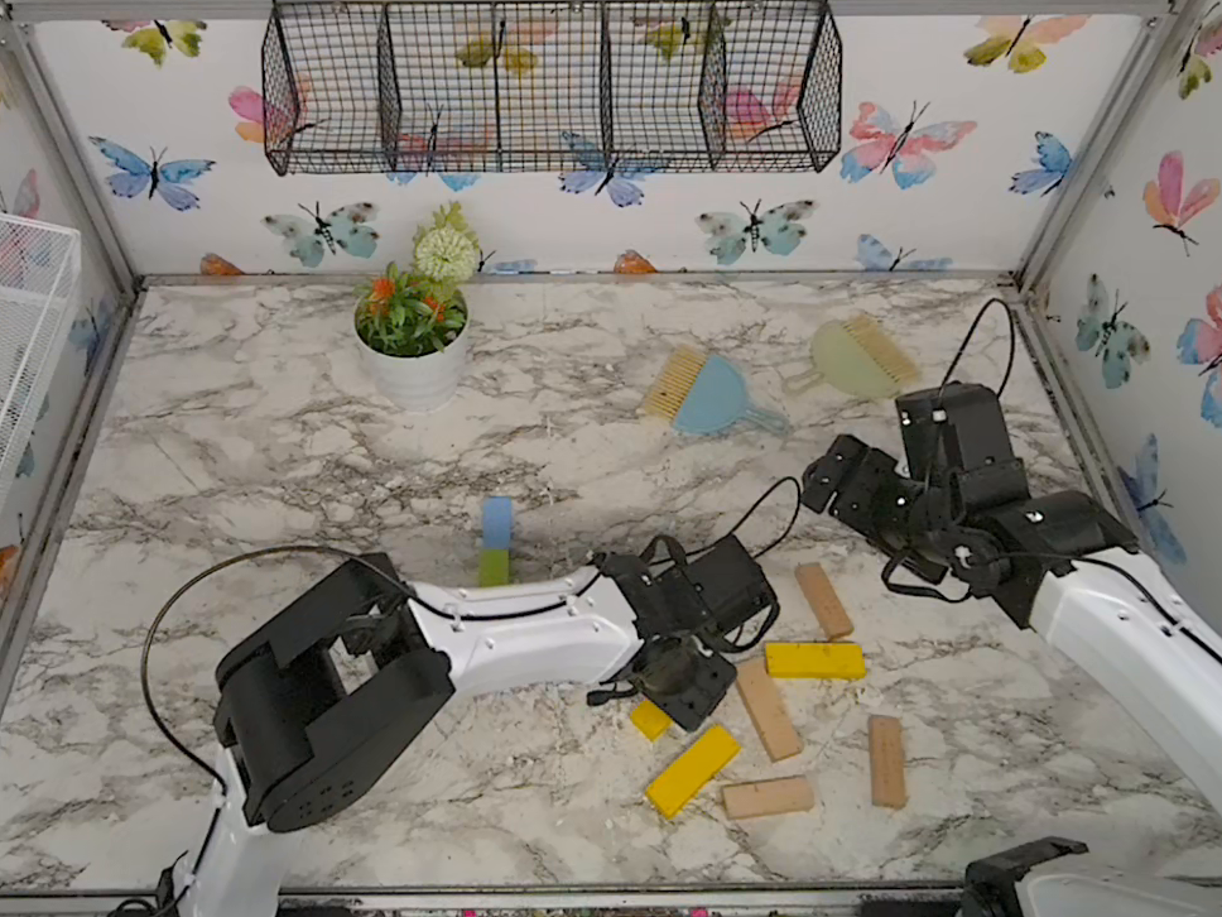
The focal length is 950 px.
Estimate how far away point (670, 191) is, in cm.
118.1
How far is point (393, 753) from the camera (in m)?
0.499
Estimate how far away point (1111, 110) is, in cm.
105.7
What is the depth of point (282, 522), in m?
1.007
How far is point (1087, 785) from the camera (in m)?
0.840
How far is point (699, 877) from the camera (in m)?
0.798
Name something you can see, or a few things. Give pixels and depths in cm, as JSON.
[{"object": "yellow block", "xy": [784, 657], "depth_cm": 91.0}, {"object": "yellow block", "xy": [692, 769], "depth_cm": 84.4}, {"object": "potted plant white pot", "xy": [412, 323], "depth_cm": 97.9}]
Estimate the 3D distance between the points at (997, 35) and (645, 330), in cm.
50.1
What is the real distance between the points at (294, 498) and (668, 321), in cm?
49.8
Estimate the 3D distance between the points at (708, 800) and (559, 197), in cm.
69.2
